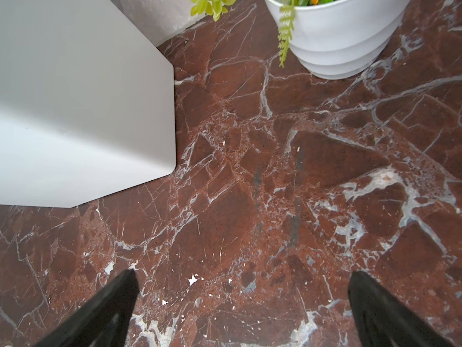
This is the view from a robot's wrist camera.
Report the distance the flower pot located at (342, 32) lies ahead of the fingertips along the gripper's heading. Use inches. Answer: roughly 5.0 inches
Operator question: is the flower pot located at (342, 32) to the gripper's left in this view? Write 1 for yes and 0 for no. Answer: 0
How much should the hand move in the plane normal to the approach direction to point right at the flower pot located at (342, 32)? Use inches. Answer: right: 3.2 inches, then up: 3.7 inches
